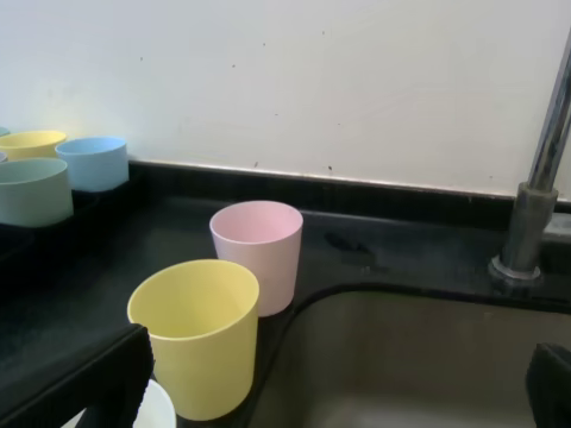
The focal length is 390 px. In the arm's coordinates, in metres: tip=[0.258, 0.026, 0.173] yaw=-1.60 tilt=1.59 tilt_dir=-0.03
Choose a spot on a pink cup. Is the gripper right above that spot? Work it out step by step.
Pink cup: at (258, 253)
Spot straight below the gripper: below the image
Gap right in the image ≈ -0.065 m
Gap up in the image ≈ 0.185 m
Image right, in the arm's axes = (cos(yaw), sin(yaw)) = (cos(-1.60), sin(-1.60)) = (-0.029, -1.000)
Image up, in the arm's axes = (-sin(yaw), cos(yaw)) = (1.000, -0.029)
Move = gap right · image right + gap up · image up = -0.065 · (-0.029, -1.000) + 0.185 · (1.000, -0.029) = (0.187, 0.060) m
New position = tip + move = (0.258, 0.026) + (0.187, 0.060) = (0.445, 0.086) m
Distance to move = √(0.187² + 0.060²) = 0.196 m
Lined up (within 0.02 m)? 0.196 ≥ 0.02, so no
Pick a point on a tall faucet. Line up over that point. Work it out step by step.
Tall faucet: at (556, 143)
Spot straight below the gripper: below the image
Gap right in the image ≈ 0.192 m
Gap up in the image ≈ 0.278 m
Image right, in the arm's axes = (cos(yaw), sin(yaw)) = (cos(-1.60), sin(-1.60)) = (-0.029, -1.000)
Image up, in the arm's axes = (-sin(yaw), cos(yaw)) = (1.000, -0.029)
Move = gap right · image right + gap up · image up = 0.192 · (-0.029, -1.000) + 0.278 · (1.000, -0.029) = (0.272, -0.200) m
New position = tip + move = (0.258, 0.026) + (0.272, -0.200) = (0.530, -0.174) m
Distance to move = √(0.272² + (-0.200)²) = 0.338 m
Lined up before the move (within 0.02 m)? 0.338 ≥ 0.02, so no
